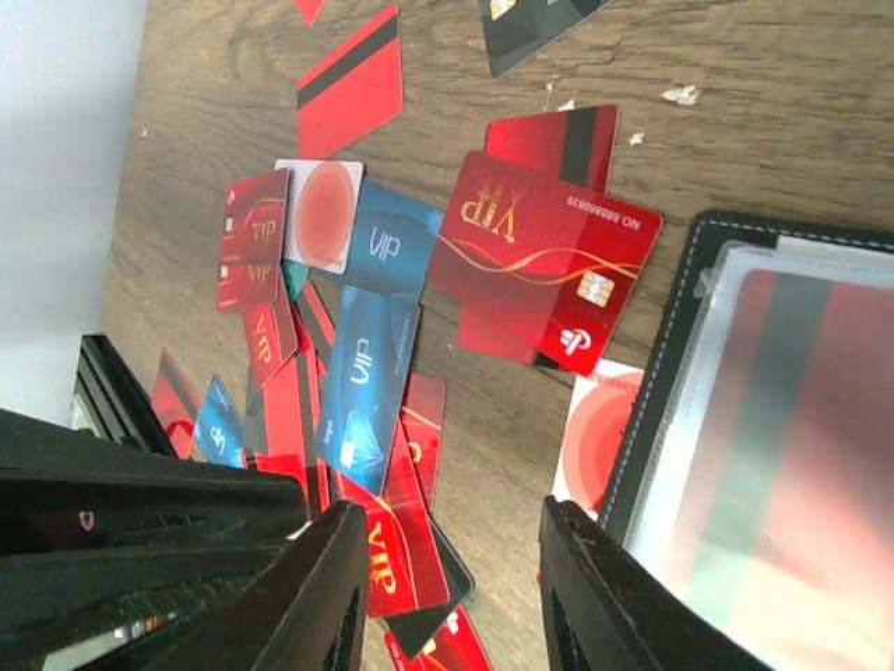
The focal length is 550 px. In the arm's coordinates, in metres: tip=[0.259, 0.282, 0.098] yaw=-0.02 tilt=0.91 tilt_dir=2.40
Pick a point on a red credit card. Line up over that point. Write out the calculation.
Red credit card: at (454, 649)
Where the gripper would land: (641, 483)
Error right in the image ≈ -0.084 m
Error up in the image ≈ -0.074 m
Image right, in the arm's axes = (cos(yaw), sin(yaw)) = (cos(-0.02), sin(-0.02)) = (1.000, -0.020)
Image up, in the arm's axes = (-sin(yaw), cos(yaw)) = (0.020, 1.000)
Move = error right × image right + error up × image up = -0.084 × (1.000, -0.020) + (-0.074) × (0.020, 1.000) = (-0.085, -0.072) m
New position = tip + move = (0.259, 0.282) + (-0.085, -0.072) = (0.174, 0.210) m
Distance to move = √((-0.085)² + (-0.072)²) = 0.111 m
Lined up before moving (within 0.02 m)? 0.111 ≥ 0.02, so no
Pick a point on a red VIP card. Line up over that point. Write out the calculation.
Red VIP card: at (541, 250)
Where the gripper would land: (641, 483)
Error right in the image ≈ -0.036 m
Error up in the image ≈ 0.072 m
Image right, in the arm's axes = (cos(yaw), sin(yaw)) = (cos(-0.02), sin(-0.02)) = (1.000, -0.020)
Image up, in the arm's axes = (-sin(yaw), cos(yaw)) = (0.020, 1.000)
Move = error right × image right + error up × image up = -0.036 × (1.000, -0.020) + 0.072 × (0.020, 1.000) = (-0.035, 0.073) m
New position = tip + move = (0.259, 0.282) + (-0.035, 0.073) = (0.224, 0.355) m
Distance to move = √((-0.035)² + 0.073²) = 0.081 m
Lined up before moving (within 0.02 m)? 0.081 ≥ 0.02, so no
